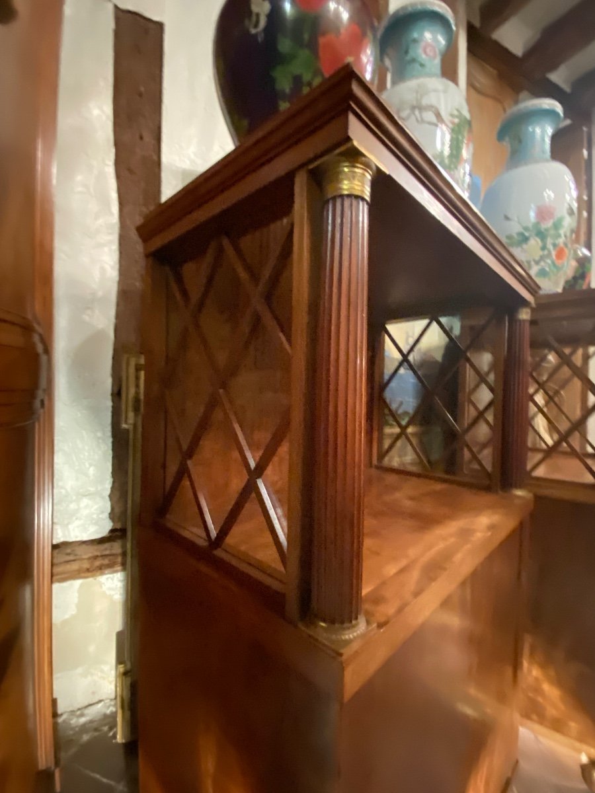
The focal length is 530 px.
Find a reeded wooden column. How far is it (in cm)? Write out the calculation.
Location: (342, 397)
Edges: (334, 639), (350, 151)
Span in pixels = √((350 - 334)² + (639 - 151)²) = 488 px
Actual span ≈ 39.3 cm
Depth = focal length · actual span / span in pixels = 530 · 39.3 / 488 = 42.7 cm
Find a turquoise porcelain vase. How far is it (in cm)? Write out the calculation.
Location: (534, 194)
Edges: (524, 102), (545, 291)
Span in pixels = √((545 - 524)² + (291 - 102)²) = 190 px
Actual span ≈ 36.5 cm
Depth = focal length · actual span / span in pixels = 530 · 36.5 / 190 = 101.8 cm
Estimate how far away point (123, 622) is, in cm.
78.0
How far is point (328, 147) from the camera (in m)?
0.423
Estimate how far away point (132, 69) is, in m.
0.779
